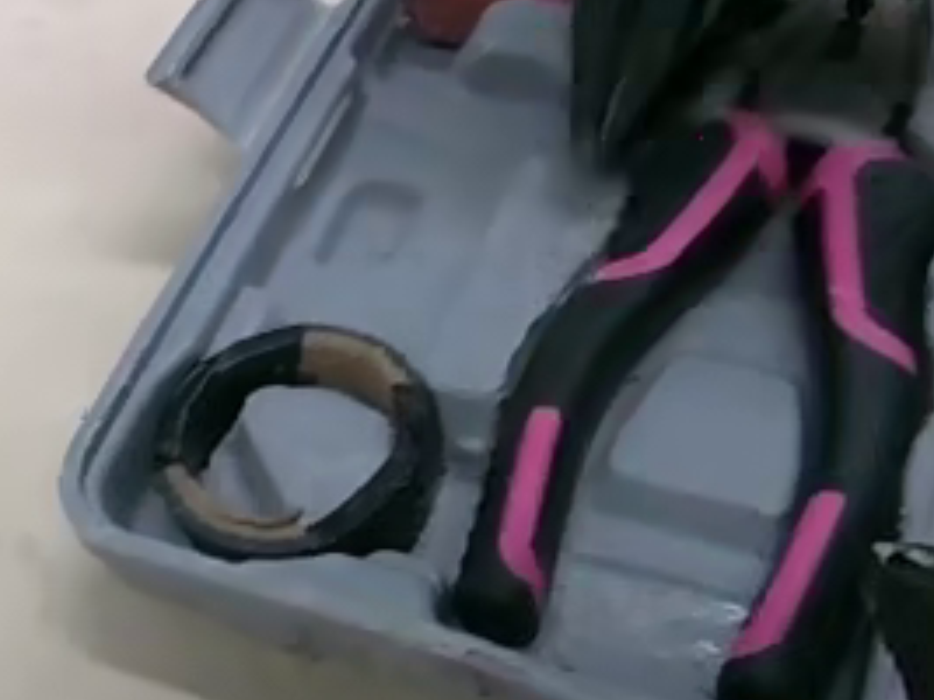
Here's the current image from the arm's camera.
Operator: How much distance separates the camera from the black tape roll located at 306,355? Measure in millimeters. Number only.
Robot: 225
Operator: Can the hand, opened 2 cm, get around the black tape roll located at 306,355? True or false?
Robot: false
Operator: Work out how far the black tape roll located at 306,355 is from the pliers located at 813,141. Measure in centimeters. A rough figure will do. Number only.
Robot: 9
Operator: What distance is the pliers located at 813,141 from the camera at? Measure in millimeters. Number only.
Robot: 228
